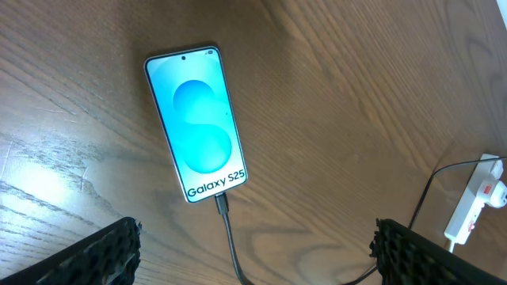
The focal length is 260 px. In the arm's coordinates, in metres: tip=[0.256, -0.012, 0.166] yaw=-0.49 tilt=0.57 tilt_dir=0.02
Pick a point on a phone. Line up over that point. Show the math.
Phone: pixel (185, 75)
Where the gripper would land: (165, 146)
Gap right in the image ≈ 0.020 m
Gap up in the image ≈ 0.066 m
Image right, in the arm's axes = (cos(yaw), sin(yaw)) = (cos(-0.49), sin(-0.49)) = (0.882, -0.471)
Image up, in the arm's axes = (-sin(yaw), cos(yaw)) = (0.471, 0.882)
Move = gap right * image right + gap up * image up = 0.020 * (0.882, -0.471) + 0.066 * (0.471, 0.882) = (0.049, 0.049) m
New position = tip + move = (0.256, -0.012) + (0.049, 0.049) = (0.305, 0.037) m
Distance to move = sqrt(0.049^2 + 0.049^2) = 0.069 m
Lined up to begin with (within 0.02 m)? 0.069 >= 0.02, so no
